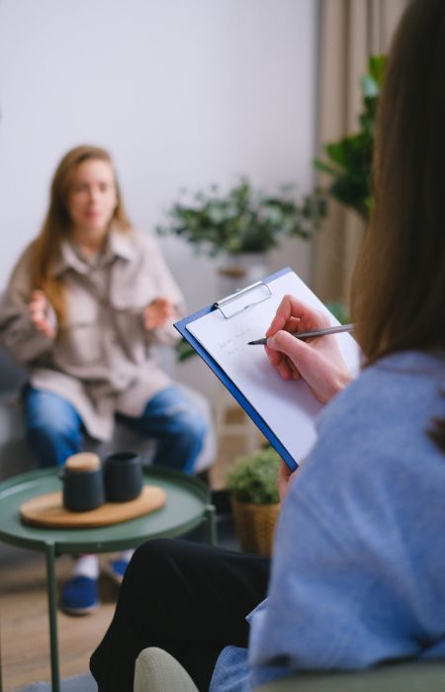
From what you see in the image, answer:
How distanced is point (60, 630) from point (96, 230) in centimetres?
126

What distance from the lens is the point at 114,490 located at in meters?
1.52

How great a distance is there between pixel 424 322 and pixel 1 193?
254 centimetres

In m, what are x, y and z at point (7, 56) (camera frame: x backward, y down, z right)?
(-2.68, -1.11, -0.82)

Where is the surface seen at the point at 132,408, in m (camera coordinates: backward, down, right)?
(-2.25, 0.20, -0.29)

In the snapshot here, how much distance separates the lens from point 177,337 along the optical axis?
239 centimetres

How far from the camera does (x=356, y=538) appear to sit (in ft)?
1.52

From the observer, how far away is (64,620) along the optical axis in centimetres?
175

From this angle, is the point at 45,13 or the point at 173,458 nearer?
the point at 173,458

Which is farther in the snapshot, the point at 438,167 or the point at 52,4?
the point at 52,4

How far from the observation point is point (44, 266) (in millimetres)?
2305

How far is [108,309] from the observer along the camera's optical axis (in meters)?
2.38

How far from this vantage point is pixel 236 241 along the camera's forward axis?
2812mm

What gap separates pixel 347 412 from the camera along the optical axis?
0.48 metres

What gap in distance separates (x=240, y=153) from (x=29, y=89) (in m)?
1.05

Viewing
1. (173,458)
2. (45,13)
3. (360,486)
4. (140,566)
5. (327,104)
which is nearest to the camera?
(360,486)

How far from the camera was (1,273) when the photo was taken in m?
2.76

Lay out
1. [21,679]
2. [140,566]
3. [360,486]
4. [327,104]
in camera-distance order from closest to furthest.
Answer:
1. [360,486]
2. [140,566]
3. [21,679]
4. [327,104]

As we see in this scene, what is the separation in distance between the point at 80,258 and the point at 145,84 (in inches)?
43.8

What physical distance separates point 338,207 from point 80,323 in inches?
66.2

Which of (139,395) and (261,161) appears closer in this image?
(139,395)

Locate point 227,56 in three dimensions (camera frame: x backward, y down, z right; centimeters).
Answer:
(-323, -133, 3)

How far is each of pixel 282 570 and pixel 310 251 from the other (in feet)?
10.7
